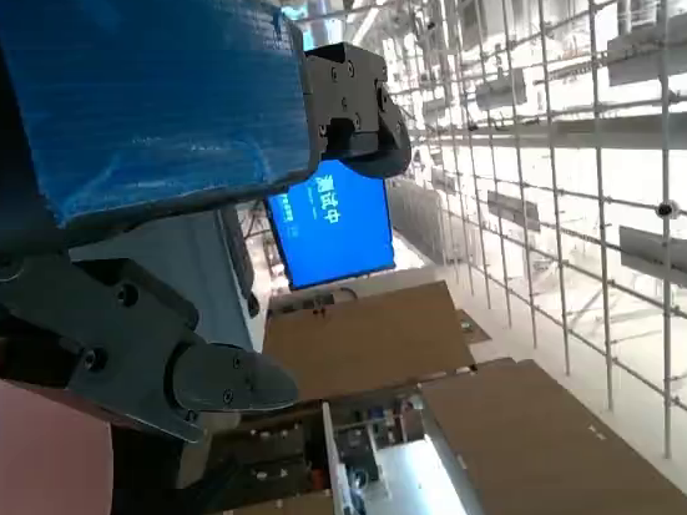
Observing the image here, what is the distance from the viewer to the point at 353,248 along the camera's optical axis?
4.889 ft

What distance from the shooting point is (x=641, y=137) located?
2966mm

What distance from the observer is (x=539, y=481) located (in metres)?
2.609

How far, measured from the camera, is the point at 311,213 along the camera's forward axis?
143.8cm

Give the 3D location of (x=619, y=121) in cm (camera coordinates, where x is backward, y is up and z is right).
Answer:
(-312.6, 84.5, 171.2)

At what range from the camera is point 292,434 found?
344.4cm

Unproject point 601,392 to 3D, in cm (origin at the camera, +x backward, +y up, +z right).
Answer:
(-343.3, -93.8, 179.3)

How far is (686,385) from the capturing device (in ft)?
10.081

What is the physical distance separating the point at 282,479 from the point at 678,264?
276.7cm

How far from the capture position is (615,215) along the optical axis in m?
3.428

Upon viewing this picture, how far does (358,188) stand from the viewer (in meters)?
1.425

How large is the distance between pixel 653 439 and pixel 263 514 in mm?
2370

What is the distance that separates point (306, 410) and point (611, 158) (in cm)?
275.6

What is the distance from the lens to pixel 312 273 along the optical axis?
151.0cm

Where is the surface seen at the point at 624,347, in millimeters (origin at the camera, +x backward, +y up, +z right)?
(-3515, -638, 1986)
